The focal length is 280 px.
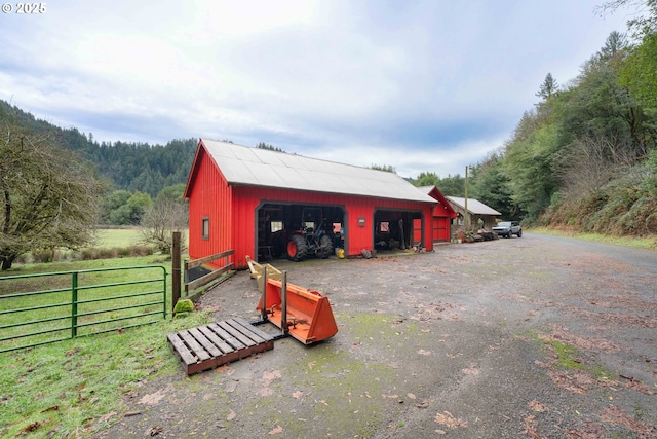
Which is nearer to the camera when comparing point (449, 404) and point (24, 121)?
point (449, 404)

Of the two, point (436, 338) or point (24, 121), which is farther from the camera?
point (24, 121)

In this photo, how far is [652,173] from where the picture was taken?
18.3m

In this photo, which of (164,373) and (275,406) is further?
(164,373)

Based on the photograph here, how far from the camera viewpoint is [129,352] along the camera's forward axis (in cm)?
393

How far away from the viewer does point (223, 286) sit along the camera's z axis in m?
7.87

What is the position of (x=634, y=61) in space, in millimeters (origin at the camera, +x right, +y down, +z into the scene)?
(12056, -6220, 10938)

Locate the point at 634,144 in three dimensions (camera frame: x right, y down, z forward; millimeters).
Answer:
(28143, -6882, 25531)

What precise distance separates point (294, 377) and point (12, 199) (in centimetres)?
1455

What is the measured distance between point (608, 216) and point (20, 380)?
31.8m

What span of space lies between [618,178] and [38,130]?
38219mm

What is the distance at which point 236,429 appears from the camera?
234 cm

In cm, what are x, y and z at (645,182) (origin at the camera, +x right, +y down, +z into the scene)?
(2113, -247, 1855)

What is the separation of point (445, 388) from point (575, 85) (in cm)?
4014

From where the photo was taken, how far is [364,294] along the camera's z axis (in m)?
6.84

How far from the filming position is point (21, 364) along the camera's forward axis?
3.73 meters

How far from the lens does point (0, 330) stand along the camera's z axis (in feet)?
18.9

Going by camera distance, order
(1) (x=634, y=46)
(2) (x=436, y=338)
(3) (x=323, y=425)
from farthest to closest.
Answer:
(1) (x=634, y=46) → (2) (x=436, y=338) → (3) (x=323, y=425)

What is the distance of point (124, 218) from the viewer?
137 feet

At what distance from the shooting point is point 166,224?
62.4 feet

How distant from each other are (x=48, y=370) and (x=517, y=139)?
60696 mm

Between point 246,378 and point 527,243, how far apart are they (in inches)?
932

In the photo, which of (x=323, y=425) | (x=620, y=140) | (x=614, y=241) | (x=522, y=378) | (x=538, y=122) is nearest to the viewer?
(x=323, y=425)
